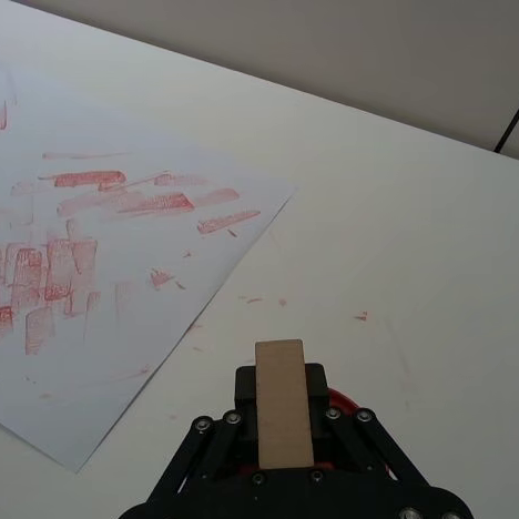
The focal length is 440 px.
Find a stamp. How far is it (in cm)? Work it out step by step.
Pixel: (281, 404)
Edge pixels: (256, 405), (309, 402)
Size in pixels = √((309 − 256)² + (405 − 402)²) = 53 px
Actual size ≈ 1.8 cm
Depth = focal length × actual size / size in pixels = 440 × 1.8 / 53 = 14.9 cm
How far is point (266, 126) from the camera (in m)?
0.35
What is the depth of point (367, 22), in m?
0.35
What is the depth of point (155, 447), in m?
0.18
